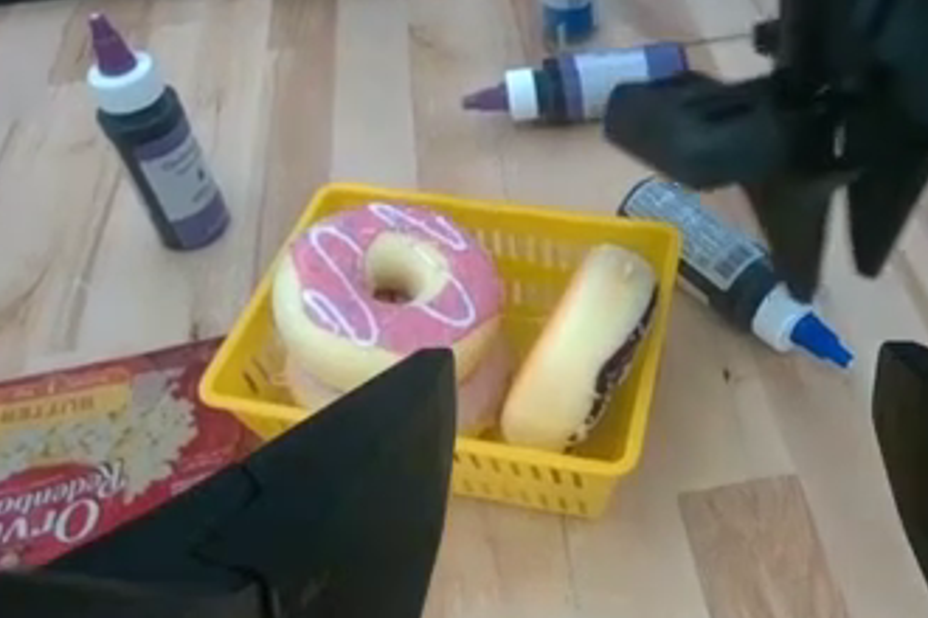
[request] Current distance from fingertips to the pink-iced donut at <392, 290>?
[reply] About 9.8 inches.
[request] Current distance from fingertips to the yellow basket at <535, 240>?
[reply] About 10.4 inches.
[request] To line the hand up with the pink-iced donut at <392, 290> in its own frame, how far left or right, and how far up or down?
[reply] Left: 3.4 inches and down: 3.4 inches.
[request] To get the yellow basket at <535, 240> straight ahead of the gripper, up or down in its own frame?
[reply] Down.
